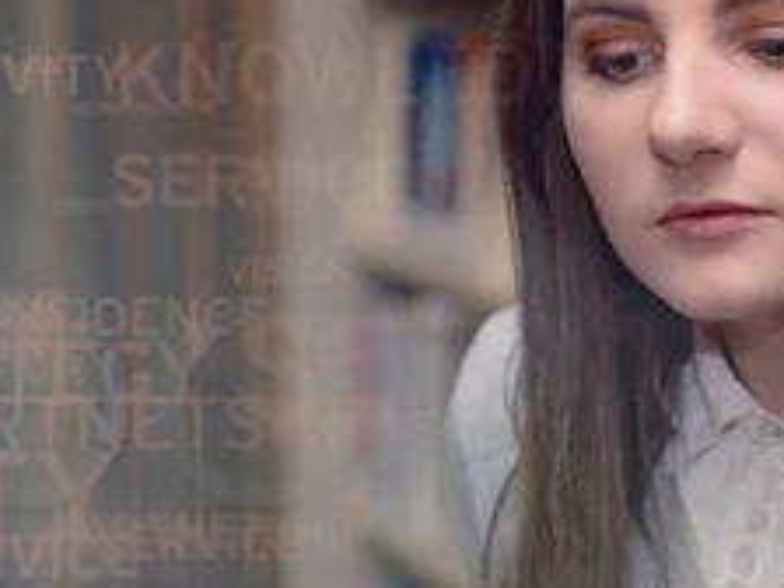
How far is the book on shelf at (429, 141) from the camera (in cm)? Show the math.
Endpoints: (434, 25), (433, 288)
Real span ≈ 23.3 cm
Span in the image = √((434 − 433)² + (288 − 25)²) = 263 px
Focal length ≈ 2580 px
Distance = focal length × real span ÷ span in the image = 2580 × 23.3 ÷ 263 = 228.6 cm
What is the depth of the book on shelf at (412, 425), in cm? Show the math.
Endpoints: (422, 291), (392, 530)
Real span ≈ 21.4 cm
Span in the image = √((422 − 392)² + (530 − 291)²) = 241 px
Distance = focal length × real span ÷ span in the image = 2580 × 21.4 ÷ 241 = 229.1 cm
